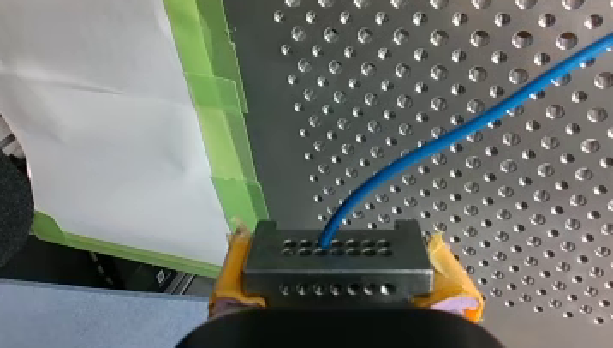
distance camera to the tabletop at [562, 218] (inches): 12.3
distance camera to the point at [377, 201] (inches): 14.3
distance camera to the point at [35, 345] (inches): 23.1
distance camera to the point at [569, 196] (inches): 11.8
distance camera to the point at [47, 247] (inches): 35.0
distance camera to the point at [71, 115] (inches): 17.8
